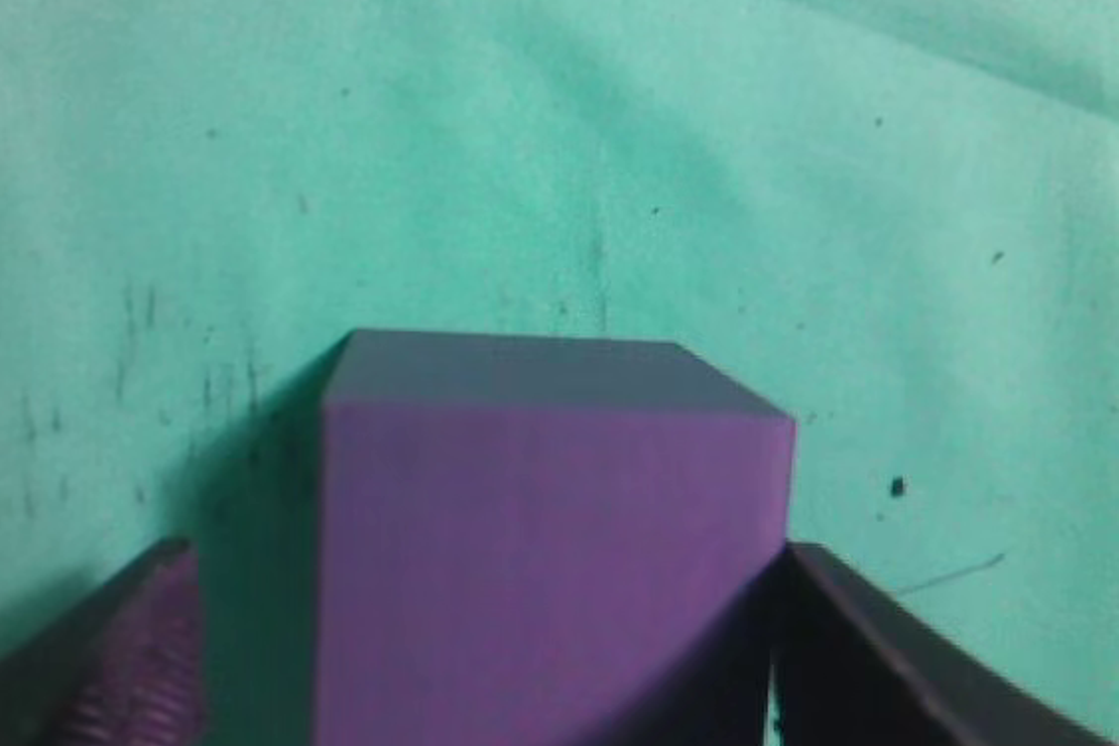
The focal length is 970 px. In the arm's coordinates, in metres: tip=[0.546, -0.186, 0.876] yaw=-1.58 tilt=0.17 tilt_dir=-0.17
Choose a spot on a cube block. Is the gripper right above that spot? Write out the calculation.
Cube block: pixel (548, 582)
Where the gripper would land: (479, 531)
Offset right in the picture: about 0.008 m
Offset up in the picture: about -0.004 m
Picture right, in the arm's axes = (cos(yaw), sin(yaw)) = (cos(-1.58), sin(-1.58)) = (-0.009, -1.000)
Picture up, in the arm's axes = (-sin(yaw), cos(yaw)) = (1.000, -0.009)
Move = offset right * picture right + offset up * picture up = 0.008 * (-0.009, -1.000) + (-0.004) * (1.000, -0.009) = (-0.004, -0.008) m
New position = tip + move = (0.546, -0.186) + (-0.004, -0.008) = (0.542, -0.194) m
Length of the move = sqrt((-0.004)^2 + (-0.008)^2) = 0.009 m
Lined up (within 0.02 m)? 0.009 < 0.02, so yes
